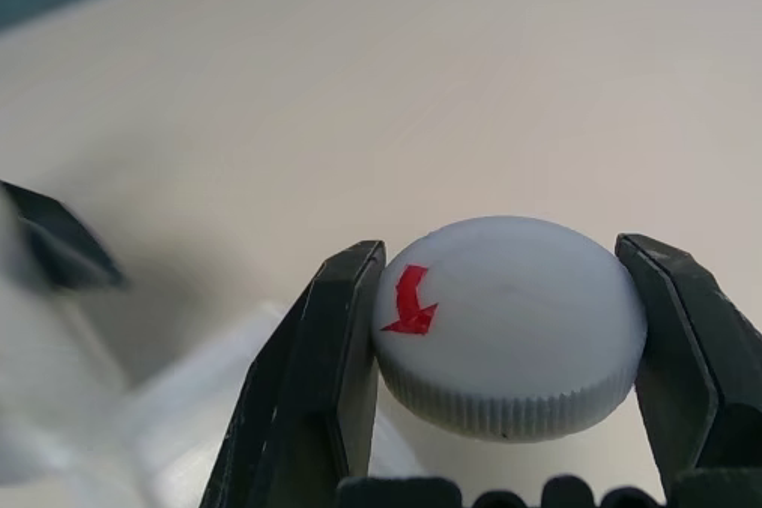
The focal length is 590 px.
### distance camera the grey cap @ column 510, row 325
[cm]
Approximately 10.4 cm.

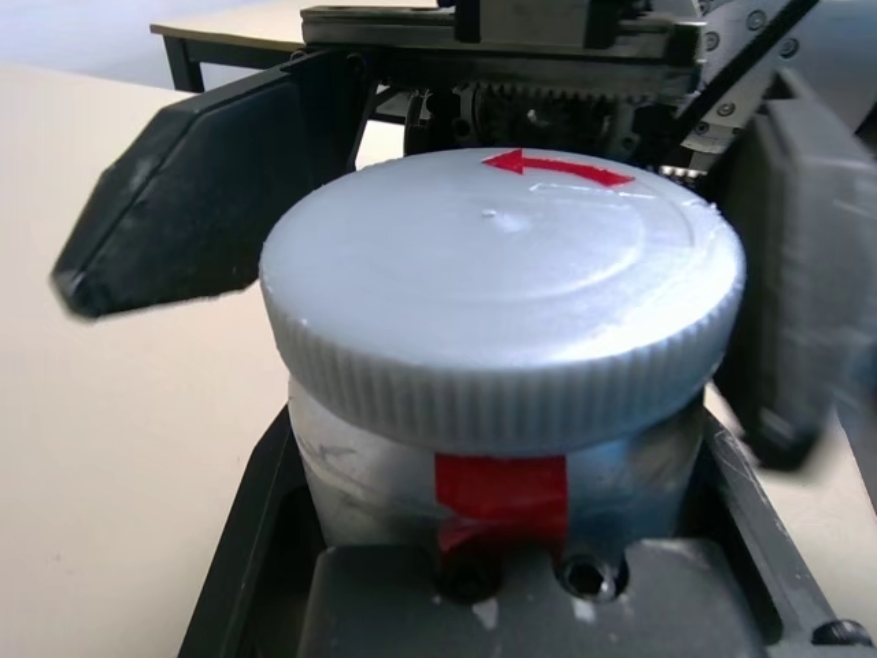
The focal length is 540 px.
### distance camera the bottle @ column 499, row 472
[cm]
Approximately 6.0 cm.

